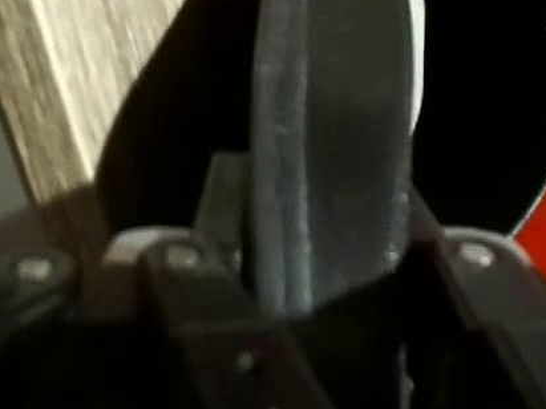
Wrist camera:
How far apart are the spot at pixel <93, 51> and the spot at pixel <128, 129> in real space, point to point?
23 mm.
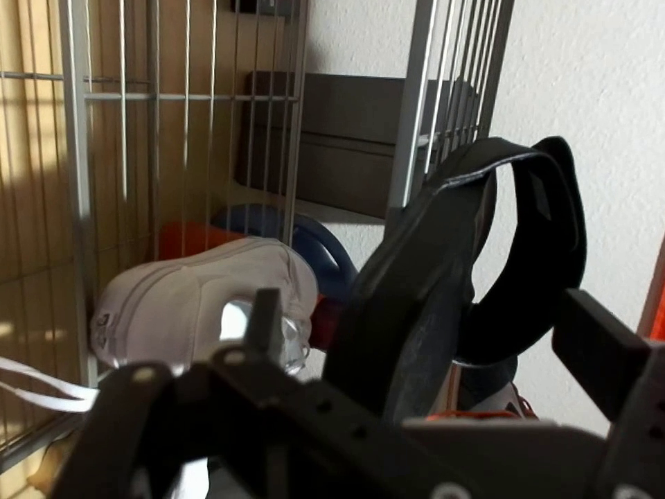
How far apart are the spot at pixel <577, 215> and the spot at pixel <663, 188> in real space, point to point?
626 mm.
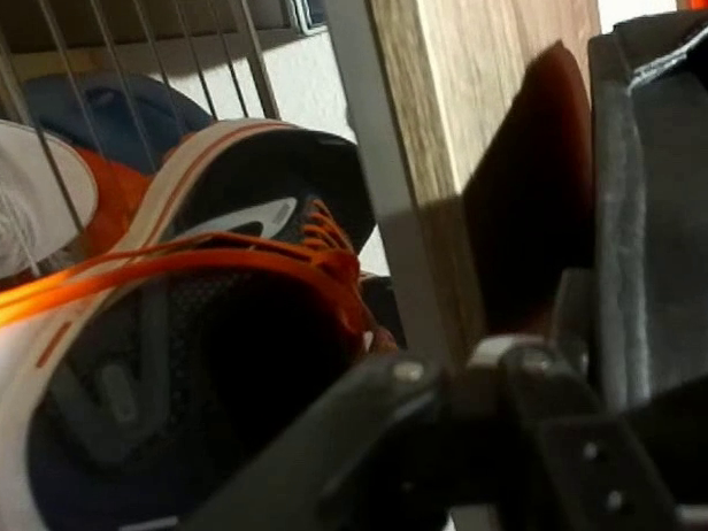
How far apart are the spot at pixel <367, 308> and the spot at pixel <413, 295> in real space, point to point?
160 mm.
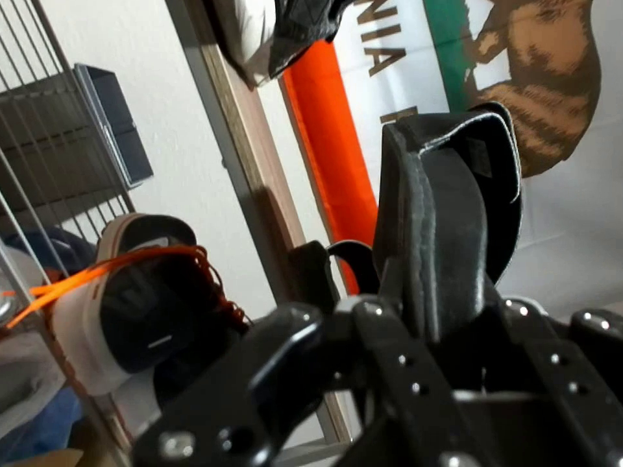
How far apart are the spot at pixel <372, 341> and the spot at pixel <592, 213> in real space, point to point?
1199 mm.
